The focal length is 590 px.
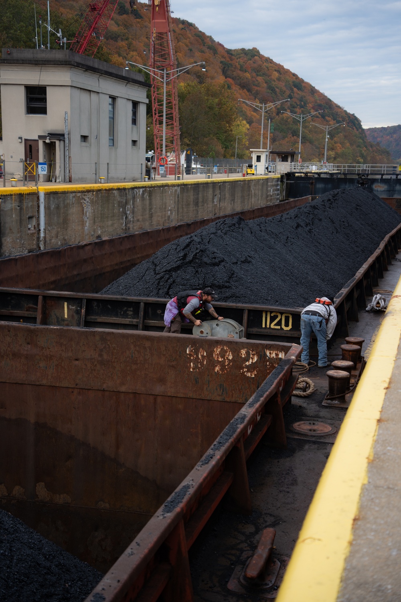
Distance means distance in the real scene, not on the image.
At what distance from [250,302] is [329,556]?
8.74 meters

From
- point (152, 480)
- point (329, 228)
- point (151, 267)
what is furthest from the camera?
point (329, 228)

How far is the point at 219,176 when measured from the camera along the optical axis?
5066 cm

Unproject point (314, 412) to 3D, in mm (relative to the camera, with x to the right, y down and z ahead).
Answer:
(1313, 1285, 6773)

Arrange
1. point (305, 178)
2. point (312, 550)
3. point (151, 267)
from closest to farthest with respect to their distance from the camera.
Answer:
point (312, 550) < point (151, 267) < point (305, 178)

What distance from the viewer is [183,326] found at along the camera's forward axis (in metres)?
9.29

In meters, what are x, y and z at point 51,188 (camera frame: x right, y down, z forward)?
(-4.12, -3.10, 16.20)

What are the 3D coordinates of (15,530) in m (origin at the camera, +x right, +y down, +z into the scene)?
(-1.60, 1.99, 5.09)

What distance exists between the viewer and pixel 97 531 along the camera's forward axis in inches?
288

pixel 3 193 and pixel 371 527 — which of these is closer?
pixel 371 527

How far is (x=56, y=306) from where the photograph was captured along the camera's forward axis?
10.1m

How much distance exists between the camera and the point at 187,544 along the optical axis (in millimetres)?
3469

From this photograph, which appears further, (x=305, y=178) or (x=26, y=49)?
(x=305, y=178)

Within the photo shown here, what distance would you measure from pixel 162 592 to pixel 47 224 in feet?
45.5

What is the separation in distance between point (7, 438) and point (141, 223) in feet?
51.0

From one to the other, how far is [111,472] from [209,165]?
197ft

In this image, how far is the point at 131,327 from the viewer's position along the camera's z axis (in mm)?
9883

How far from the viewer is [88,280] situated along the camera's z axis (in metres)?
15.1

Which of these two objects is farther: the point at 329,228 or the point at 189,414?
the point at 329,228

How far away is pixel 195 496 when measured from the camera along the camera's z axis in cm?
360

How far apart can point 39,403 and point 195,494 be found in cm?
470

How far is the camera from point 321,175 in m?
54.0

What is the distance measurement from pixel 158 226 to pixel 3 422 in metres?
17.1
